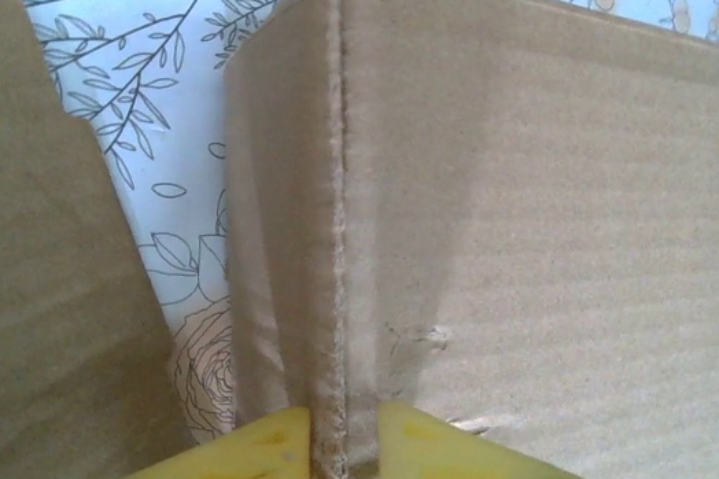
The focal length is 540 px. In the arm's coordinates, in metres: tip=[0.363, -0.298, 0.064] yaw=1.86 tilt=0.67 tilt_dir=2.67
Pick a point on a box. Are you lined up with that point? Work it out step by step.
Box: pixel (500, 202)
Spot straight below the gripper: (345, 433)
Gap right in the picture ≈ 0.037 m
Gap up in the picture ≈ 0.042 m
Picture right, in the arm's axes = (cos(yaw), sin(yaw)) = (cos(1.86), sin(1.86)) = (-0.285, 0.958)
Picture up, in the arm's axes = (-sin(yaw), cos(yaw)) = (-0.958, -0.285)
Move = gap right * picture right + gap up * picture up = 0.037 * (-0.285, 0.958) + 0.042 * (-0.958, -0.285) = (-0.051, 0.023) m
Goal = tip + move = (0.363, -0.298) + (-0.051, 0.023) = (0.312, -0.275) m
Length of the move = sqrt((-0.051)^2 + 0.023^2) = 0.056 m
Lined up (within 0.02 m)? 0.056 >= 0.02, so no
